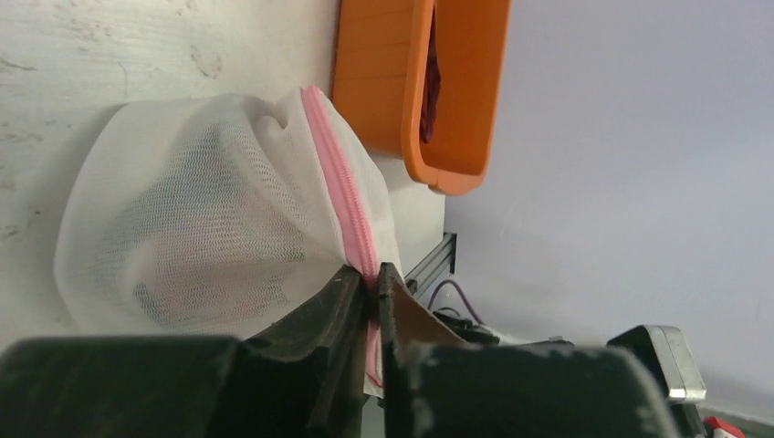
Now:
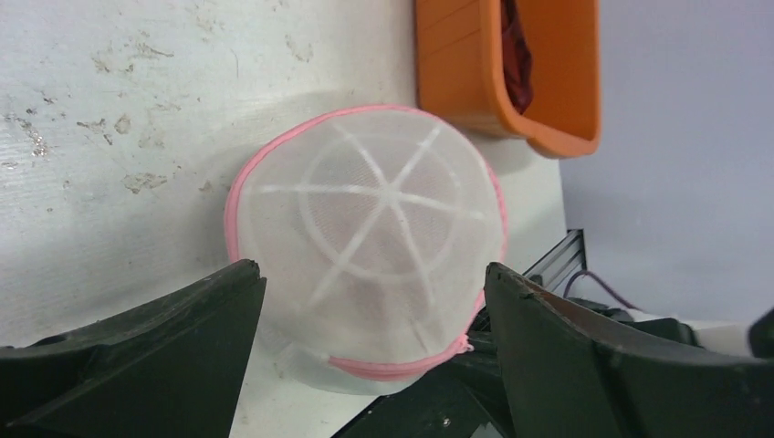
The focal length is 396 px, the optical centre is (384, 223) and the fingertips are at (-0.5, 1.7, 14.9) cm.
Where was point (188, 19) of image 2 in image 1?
[59, 20]
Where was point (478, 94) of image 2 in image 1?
[392, 136]
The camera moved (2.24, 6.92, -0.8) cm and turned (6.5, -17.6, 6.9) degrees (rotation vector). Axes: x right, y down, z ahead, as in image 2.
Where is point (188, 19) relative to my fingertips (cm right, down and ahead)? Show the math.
Same point in image 1: (59, 20)
Lens distortion: small
Corrected for the turn = (59, 20) rotated by (-6.5, 17.6, -6.9) degrees = (220, 128)
Shift in y = 128 − 19 = 109 px
Pixels from centre = 128 − 223 = -95 px
Depth = (focal length × move down − pixels from centre × move ahead) ÷ shift = (396 × 6.92 − (-95) × (-0.8)) ÷ 109 = (2740.32 − 76) ÷ 109 = 2664.32 ÷ 109 = 24.4 cm
Right of the camera ≈ -12.3 cm
Down from the camera ≈ -12.8 cm
Offset = (right, down, depth) − fingertips = (-12.3, -12.8, 24.4) − (-0.5, 1.7, 14.9) = (-11.8, -14.5, 9.5) cm
Between the fingers? no
